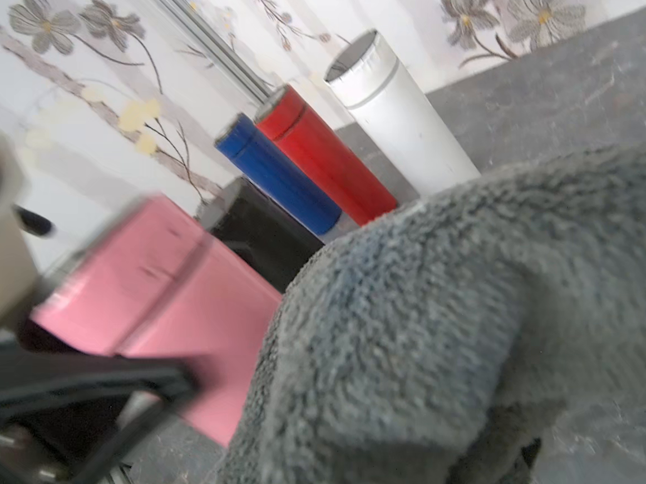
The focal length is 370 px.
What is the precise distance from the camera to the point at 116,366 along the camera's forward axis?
142 mm

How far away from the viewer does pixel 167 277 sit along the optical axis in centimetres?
15.3

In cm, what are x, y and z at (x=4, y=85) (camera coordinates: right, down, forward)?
(-52.7, -24.5, 62.7)

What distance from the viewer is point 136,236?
5.88 inches

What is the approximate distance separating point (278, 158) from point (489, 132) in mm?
296

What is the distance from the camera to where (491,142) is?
1.530 feet

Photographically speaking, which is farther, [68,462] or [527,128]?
[527,128]

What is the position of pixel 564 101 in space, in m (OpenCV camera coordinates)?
(0.284, -0.154, 0.413)

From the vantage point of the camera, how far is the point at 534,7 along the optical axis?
1.570 feet

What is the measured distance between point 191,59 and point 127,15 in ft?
0.44

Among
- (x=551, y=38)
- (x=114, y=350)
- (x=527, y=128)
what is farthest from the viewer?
(x=551, y=38)

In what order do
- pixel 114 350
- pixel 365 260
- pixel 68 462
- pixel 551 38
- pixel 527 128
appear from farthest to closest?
1. pixel 551 38
2. pixel 527 128
3. pixel 68 462
4. pixel 114 350
5. pixel 365 260

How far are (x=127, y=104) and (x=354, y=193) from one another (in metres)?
0.52

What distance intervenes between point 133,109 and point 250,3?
302 mm

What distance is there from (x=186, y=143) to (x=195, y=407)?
72.7cm

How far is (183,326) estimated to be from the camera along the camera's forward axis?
0.507 ft

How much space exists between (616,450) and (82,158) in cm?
81.1

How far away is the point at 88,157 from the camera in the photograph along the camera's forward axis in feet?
2.29

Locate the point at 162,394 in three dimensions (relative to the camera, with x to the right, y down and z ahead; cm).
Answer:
(-5.9, 5.2, 15.0)

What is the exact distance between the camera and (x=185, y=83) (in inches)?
31.32

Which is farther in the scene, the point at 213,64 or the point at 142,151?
the point at 213,64

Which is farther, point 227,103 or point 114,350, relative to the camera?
point 227,103

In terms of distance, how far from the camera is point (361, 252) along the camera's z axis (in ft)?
0.19
